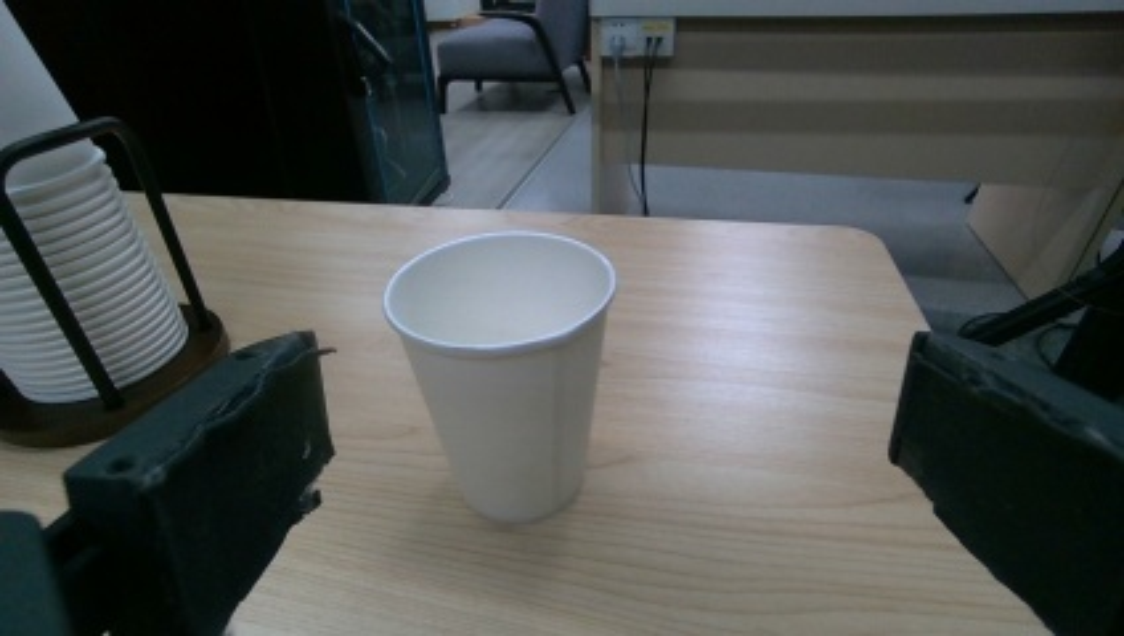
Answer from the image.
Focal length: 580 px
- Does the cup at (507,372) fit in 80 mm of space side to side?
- yes
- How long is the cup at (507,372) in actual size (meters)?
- 0.101 m
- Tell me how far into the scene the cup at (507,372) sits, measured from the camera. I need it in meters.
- 0.167 m
